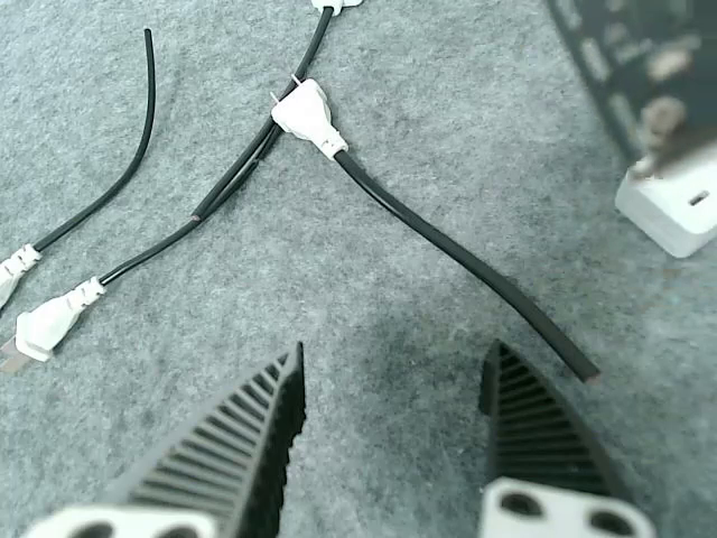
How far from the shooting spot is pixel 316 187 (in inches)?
7.36

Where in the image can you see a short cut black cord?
[476,265]

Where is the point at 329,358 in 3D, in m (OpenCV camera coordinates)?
(-0.008, 0.028, 0.162)

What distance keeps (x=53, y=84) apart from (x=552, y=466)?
275mm

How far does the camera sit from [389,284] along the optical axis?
165 mm

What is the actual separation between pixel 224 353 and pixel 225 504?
9.7 centimetres

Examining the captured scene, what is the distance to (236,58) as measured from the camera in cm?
22.2

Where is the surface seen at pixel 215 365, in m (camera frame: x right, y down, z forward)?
(-0.048, 0.032, 0.172)

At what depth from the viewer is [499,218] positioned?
0.164 meters

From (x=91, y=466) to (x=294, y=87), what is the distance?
0.517ft

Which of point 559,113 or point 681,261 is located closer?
point 681,261

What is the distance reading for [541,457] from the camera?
0.290 feet

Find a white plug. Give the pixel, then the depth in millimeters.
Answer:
(305, 112), 186 millimeters

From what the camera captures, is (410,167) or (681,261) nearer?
(681,261)

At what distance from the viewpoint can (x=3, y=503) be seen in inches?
6.78

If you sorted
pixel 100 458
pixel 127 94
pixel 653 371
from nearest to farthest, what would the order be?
1. pixel 653 371
2. pixel 100 458
3. pixel 127 94

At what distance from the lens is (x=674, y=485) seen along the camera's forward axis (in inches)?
5.01

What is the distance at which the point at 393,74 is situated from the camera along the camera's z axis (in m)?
0.196

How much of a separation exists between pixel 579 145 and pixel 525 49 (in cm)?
4.4
